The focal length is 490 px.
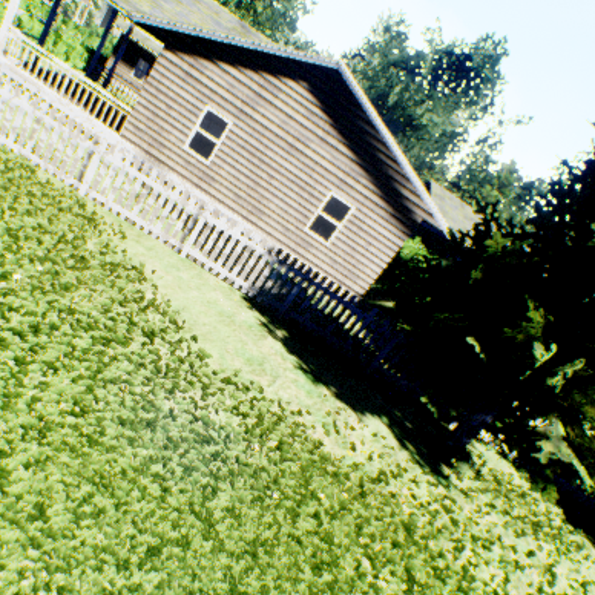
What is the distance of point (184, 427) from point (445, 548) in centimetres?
405

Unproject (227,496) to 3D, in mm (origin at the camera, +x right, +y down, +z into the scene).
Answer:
(-697, 1944, 4589)

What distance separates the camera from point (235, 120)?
16.7 metres

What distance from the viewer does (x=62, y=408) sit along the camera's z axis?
420 centimetres

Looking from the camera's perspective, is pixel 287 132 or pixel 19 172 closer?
pixel 19 172

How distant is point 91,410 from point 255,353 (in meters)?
4.03

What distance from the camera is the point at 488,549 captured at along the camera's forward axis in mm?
7414

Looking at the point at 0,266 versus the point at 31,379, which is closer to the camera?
the point at 31,379

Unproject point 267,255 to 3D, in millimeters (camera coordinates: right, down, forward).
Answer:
(-702, -854, 10424)

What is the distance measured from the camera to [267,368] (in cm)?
808

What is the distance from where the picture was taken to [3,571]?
2.65 metres

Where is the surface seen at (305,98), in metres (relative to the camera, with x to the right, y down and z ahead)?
(0.11, -6.31, 16.64)

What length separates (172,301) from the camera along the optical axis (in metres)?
8.00

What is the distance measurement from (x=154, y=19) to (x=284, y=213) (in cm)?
719

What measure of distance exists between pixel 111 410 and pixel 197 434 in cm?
106

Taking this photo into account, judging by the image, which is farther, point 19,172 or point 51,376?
point 19,172

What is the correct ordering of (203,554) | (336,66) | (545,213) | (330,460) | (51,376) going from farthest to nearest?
1. (336,66)
2. (545,213)
3. (330,460)
4. (51,376)
5. (203,554)

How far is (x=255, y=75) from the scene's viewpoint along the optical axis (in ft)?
53.9

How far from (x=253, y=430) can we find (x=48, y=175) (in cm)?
713

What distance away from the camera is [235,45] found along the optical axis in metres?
15.8

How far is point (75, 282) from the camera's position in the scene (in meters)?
6.37

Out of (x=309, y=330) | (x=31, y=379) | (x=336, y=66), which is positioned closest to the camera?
(x=31, y=379)

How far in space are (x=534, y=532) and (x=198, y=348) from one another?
697cm
